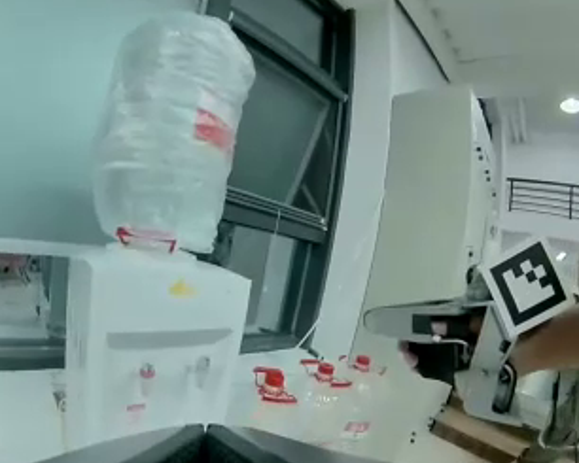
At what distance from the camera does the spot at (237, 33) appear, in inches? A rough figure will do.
46in
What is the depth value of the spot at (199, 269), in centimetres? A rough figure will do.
47cm
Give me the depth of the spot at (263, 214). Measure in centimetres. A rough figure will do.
133cm
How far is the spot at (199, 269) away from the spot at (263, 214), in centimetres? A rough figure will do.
88cm
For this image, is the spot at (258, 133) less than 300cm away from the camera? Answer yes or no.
Yes
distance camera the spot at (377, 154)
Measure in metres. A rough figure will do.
1.58m
